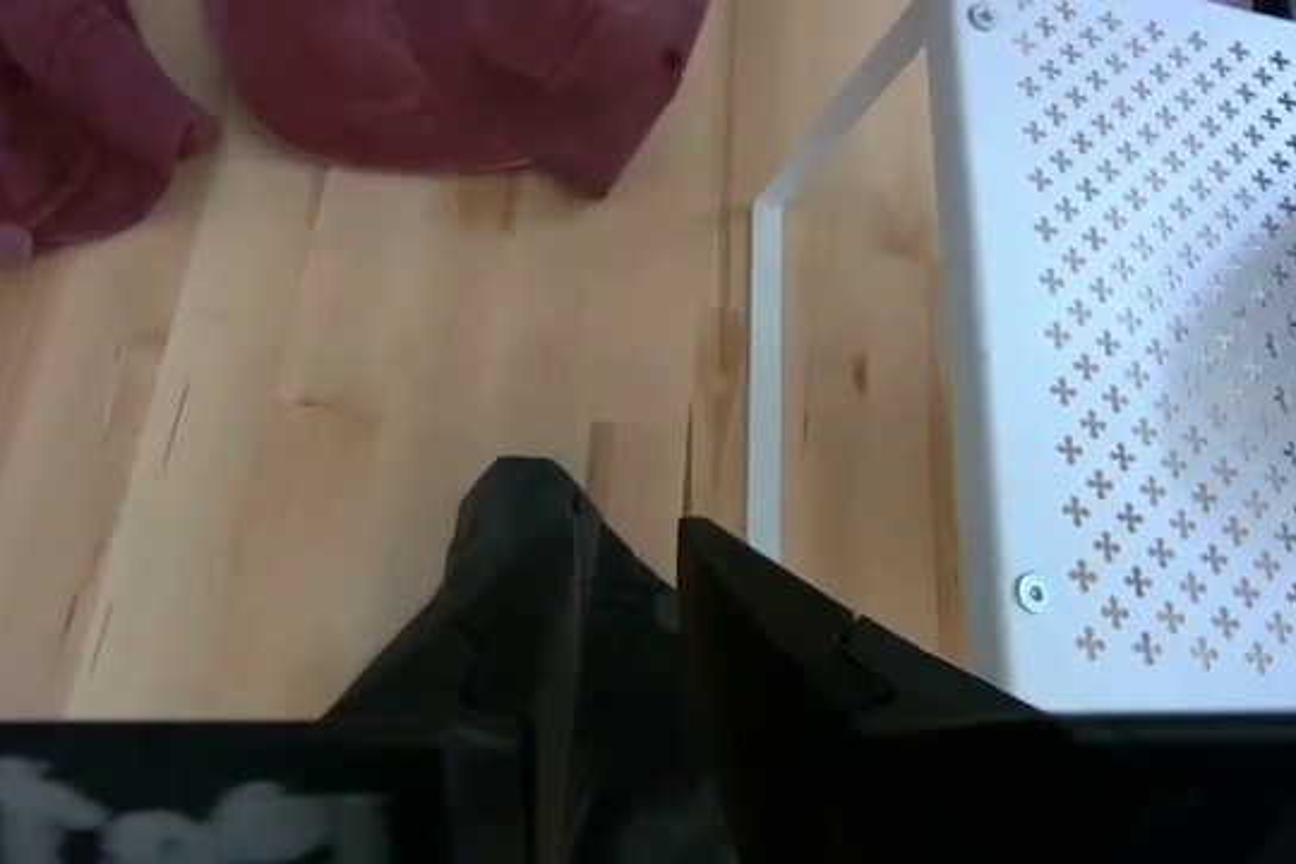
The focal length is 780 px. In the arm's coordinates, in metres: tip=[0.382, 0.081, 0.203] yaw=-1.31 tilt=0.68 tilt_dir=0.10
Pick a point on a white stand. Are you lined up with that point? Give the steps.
White stand: pixel (1105, 313)
Going straight down, the gripper lands at: (528, 634)
Gap right in the picture ~ 0.144 m
Gap up in the picture ~ 0.078 m
Picture right, in the arm's axes = (cos(yaw), sin(yaw)) = (cos(-1.31), sin(-1.31)) = (0.258, -0.966)
Picture up, in the arm's axes = (-sin(yaw), cos(yaw)) = (0.966, 0.258)
Move = gap right * picture right + gap up * picture up = 0.144 * (0.258, -0.966) + 0.078 * (0.966, 0.258) = (0.112, -0.119) m
Target = tip + move = (0.382, 0.081) + (0.112, -0.119) = (0.494, -0.038) m
Distance to move = sqrt(0.112**2 + (-0.119)**2) = 0.163 m
Lined up (within 0.02 m)? 0.163 >= 0.02, so no
